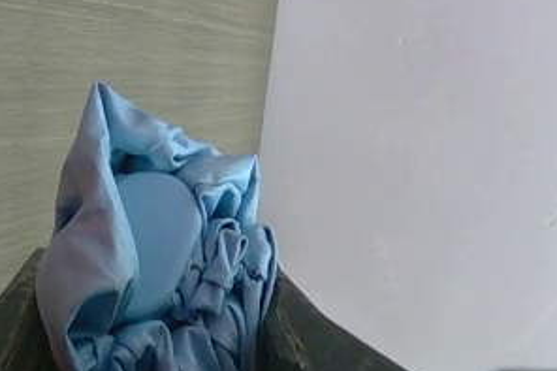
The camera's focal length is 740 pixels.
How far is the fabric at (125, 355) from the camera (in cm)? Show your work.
Actual size ≈ 2.9 cm
Endpoints: (52, 350), (254, 365)
Size in the image = √((254 − 52)² + (365 − 350)²) = 203 px
Distance = focal length × actual size / size in the image = 740 × 2.9 / 203 = 10.6 cm
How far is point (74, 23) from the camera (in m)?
0.442
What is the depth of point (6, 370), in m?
0.085
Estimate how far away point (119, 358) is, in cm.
9.7
